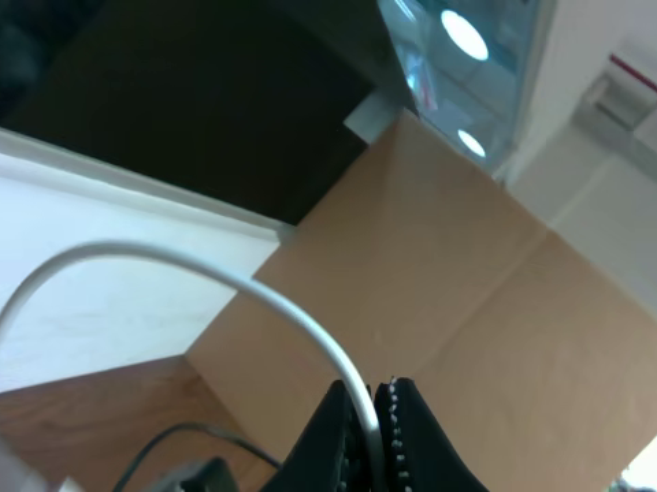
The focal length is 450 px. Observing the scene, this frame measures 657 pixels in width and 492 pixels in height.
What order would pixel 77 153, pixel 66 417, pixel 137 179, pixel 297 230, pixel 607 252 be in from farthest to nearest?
pixel 607 252, pixel 297 230, pixel 66 417, pixel 137 179, pixel 77 153

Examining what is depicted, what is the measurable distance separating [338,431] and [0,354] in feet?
2.351

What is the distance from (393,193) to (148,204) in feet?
1.666

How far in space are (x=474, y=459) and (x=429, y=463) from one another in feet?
3.104

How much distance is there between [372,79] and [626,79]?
8.460ft

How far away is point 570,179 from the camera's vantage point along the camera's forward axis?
10.036ft

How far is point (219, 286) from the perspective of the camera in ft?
3.180

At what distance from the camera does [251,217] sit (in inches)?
35.81

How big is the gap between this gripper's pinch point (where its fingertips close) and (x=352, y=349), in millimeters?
887

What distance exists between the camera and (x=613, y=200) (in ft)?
9.667

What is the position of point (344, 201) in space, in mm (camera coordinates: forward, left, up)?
(993, -37, 99)

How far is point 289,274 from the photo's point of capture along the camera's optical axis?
1.020 metres

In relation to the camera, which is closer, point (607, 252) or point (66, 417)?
point (66, 417)

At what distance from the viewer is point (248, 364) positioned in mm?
1031

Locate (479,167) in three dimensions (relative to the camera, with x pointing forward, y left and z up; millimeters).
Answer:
(906, -318, 165)

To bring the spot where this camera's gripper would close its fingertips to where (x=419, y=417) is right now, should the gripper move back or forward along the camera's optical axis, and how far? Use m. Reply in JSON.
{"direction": "back", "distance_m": 0.022}

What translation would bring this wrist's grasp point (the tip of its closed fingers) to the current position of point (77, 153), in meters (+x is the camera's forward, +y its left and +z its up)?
(0.498, 0.324, 0.150)

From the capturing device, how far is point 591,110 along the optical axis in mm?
2990

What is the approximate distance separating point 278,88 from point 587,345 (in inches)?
29.85

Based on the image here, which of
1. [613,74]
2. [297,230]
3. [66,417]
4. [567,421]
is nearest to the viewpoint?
[66,417]

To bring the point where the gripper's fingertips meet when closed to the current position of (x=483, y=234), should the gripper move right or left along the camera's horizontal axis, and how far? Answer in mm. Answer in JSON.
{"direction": "right", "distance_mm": 314}

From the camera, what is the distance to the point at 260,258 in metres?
1.018

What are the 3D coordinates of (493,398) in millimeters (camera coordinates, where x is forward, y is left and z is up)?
(868, -334, -309)

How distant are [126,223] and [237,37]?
0.304 m

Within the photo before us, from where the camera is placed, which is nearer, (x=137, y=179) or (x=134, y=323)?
(x=137, y=179)

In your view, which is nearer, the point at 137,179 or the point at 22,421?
the point at 137,179

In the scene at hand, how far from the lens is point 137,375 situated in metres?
0.921
